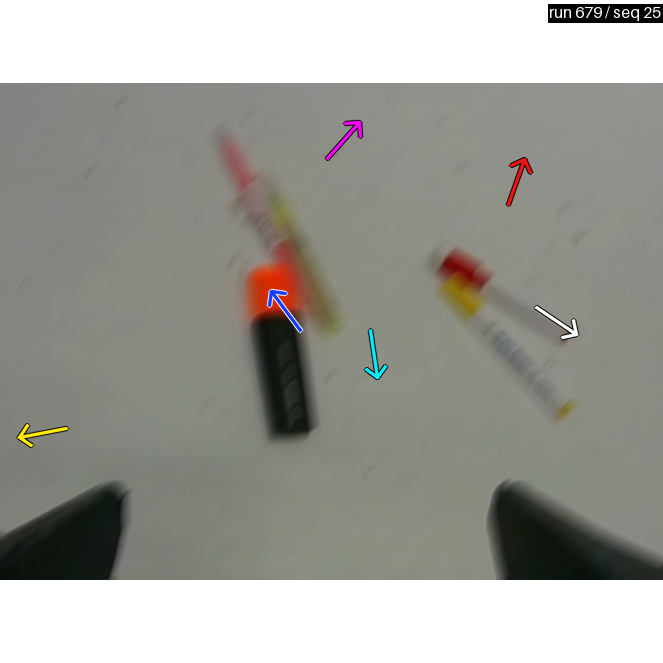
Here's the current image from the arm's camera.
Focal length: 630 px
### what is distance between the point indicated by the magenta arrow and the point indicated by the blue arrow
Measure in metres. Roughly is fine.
~0.18 metres

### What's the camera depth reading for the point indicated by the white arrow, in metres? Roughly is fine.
Estimated at 0.45 metres.

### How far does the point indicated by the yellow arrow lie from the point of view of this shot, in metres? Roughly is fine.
0.32 metres, roughly.

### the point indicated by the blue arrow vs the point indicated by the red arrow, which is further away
The point indicated by the red arrow, by depth.

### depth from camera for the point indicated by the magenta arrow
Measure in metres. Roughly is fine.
It's about 0.49 metres away.

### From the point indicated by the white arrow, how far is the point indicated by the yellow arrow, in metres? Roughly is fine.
approx 0.37 metres

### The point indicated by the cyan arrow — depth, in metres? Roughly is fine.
The depth is 0.39 metres.

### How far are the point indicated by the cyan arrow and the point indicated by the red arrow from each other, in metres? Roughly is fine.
0.25 metres or so.

